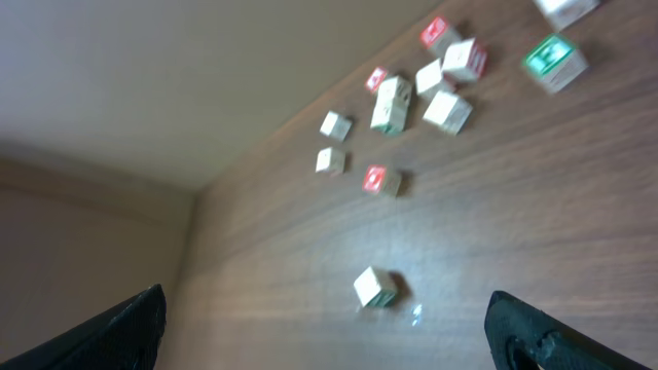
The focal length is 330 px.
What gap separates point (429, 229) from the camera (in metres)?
0.351

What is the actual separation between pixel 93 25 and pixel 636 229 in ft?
2.190

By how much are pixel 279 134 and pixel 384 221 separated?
0.378m

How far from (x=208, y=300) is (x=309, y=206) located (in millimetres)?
383

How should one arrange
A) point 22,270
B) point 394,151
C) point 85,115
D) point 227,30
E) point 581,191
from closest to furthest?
point 581,191
point 394,151
point 227,30
point 85,115
point 22,270

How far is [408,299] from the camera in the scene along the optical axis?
34.5 cm

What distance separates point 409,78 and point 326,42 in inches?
5.86

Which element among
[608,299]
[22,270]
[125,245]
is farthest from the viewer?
[125,245]

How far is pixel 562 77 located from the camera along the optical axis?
27.7 centimetres

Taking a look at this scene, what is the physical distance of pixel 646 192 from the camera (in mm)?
225

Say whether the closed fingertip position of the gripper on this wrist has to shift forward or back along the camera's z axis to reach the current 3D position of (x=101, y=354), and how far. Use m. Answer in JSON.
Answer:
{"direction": "back", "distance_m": 0.026}

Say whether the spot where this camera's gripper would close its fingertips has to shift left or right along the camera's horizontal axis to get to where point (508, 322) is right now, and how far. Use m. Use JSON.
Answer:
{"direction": "right", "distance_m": 0.046}

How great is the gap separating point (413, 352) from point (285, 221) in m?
0.317

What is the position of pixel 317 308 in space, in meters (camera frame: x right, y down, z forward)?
(-0.012, 0.169, 0.452)

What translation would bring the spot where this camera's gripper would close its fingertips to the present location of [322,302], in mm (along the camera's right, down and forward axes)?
(-4, 124, 351)

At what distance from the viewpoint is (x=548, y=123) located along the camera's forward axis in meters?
0.287

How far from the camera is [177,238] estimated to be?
99.8 centimetres

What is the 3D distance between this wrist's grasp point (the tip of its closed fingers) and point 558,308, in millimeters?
235

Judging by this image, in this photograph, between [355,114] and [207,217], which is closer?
[355,114]

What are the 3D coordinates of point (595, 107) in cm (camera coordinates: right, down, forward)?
(21.5, -6.1, 26.3)

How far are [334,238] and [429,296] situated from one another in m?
0.167

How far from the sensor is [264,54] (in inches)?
20.92

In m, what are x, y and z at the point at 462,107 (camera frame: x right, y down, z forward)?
(0.141, -0.079, 0.343)

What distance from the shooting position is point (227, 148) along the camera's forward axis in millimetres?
803

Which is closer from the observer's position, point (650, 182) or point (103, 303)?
point (650, 182)

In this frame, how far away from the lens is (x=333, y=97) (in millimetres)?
577
